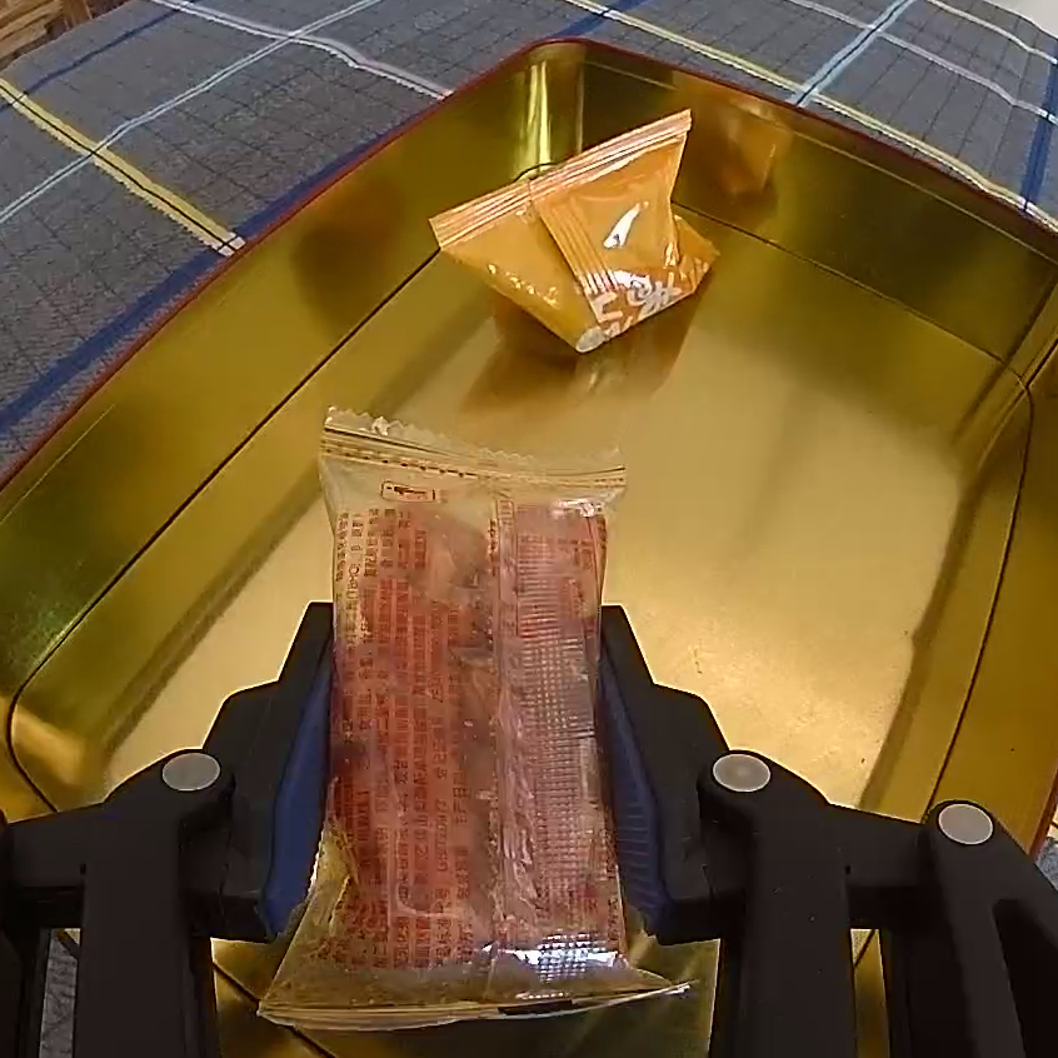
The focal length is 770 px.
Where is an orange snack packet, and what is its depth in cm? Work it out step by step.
Pixel: (590, 261)
Edges: (558, 164), (627, 329)
Span in pixels = sqrt((627 - 558)**2 + (329 - 164)**2) = 179 px
Real span ~ 4.4 cm
Depth = focal length * real span / span in pixels = 770 * 4.4 / 179 = 18.9 cm
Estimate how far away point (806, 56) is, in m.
0.308
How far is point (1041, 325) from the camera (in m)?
0.170
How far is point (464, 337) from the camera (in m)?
0.206
